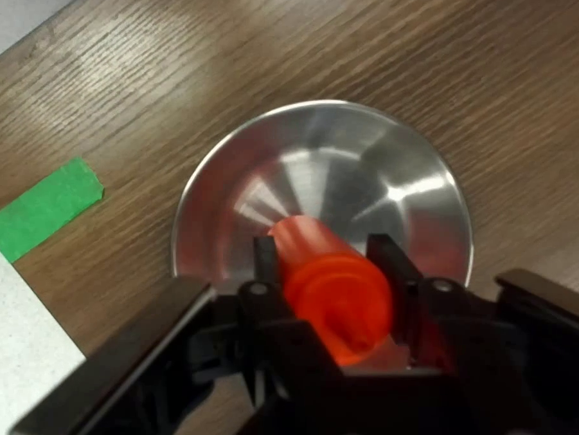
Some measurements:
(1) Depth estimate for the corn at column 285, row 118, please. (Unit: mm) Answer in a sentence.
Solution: I don't see the corn anywhere in the frame.
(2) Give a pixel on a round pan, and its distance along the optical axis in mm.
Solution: column 339, row 136, 230 mm
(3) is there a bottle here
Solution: yep
